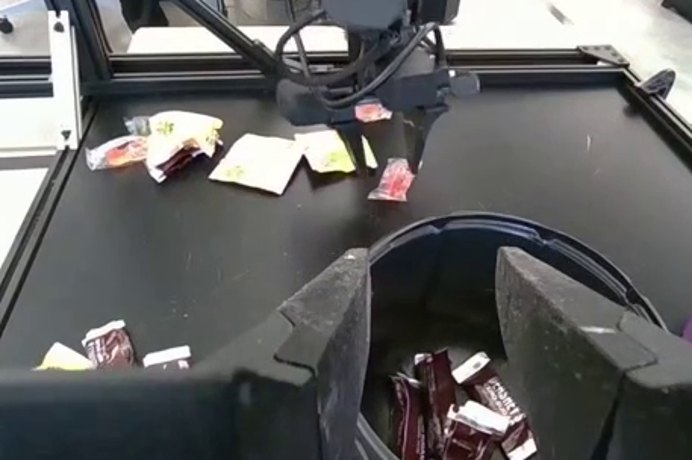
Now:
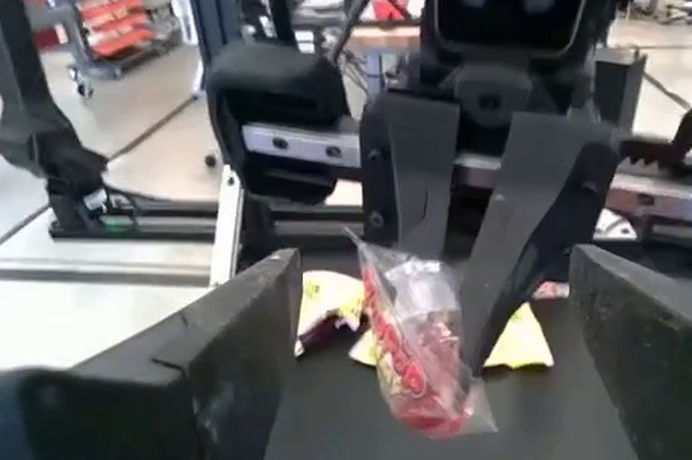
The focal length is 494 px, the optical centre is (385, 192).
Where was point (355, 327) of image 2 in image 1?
[210, 154]
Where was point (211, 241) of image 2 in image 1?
[44, 94]
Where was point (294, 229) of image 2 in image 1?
[137, 77]
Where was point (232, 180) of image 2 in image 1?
[61, 27]
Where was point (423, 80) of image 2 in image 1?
moved
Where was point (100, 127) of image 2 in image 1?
out of view
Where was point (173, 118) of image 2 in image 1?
out of view
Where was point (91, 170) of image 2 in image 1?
out of view
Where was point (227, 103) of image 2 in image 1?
moved
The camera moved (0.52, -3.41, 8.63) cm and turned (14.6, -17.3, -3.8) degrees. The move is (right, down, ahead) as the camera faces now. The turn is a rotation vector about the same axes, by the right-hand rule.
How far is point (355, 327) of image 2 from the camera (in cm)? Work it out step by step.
Match in image 1: (210, 154)
Lens distortion: small
With the camera's turn undone = (210, 154) rotated by (-14.6, 17.3, 3.8) degrees = (364, 274)
Disparity in y = 274 − 327 = -53 px
Pixels from centre = 274 − 192 = 82 px
Depth = (focal length × move down − pixels from centre × move ahead) / disparity = (494 × (-3.41) − 82 × 8.63) / (-53) = (-1684.54 − 707.66) / (-53) = -2392.2 / (-53) = 45.1 cm
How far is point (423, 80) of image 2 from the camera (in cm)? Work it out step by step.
Match in image 1: it moved, so can't triangulate
Depth ≈ 16.2 cm
